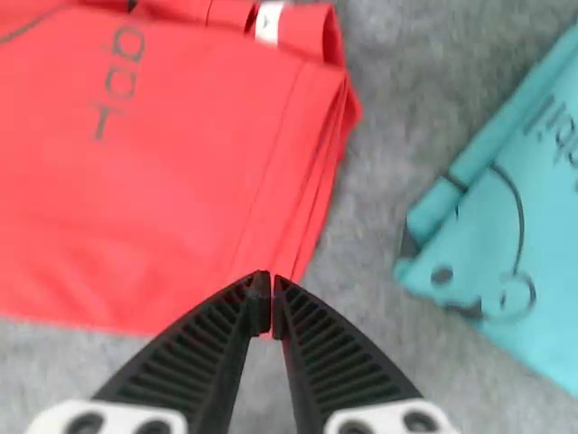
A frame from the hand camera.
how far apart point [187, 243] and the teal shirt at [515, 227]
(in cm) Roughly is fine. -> 16 centimeters
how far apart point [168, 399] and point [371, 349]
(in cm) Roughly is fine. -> 5 centimeters
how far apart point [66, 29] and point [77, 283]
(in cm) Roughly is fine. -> 13 centimeters
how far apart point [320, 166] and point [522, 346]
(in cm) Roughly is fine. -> 14 centimeters
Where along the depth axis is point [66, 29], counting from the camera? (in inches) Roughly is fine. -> 7 inches
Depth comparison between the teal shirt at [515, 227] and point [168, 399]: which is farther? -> the teal shirt at [515, 227]
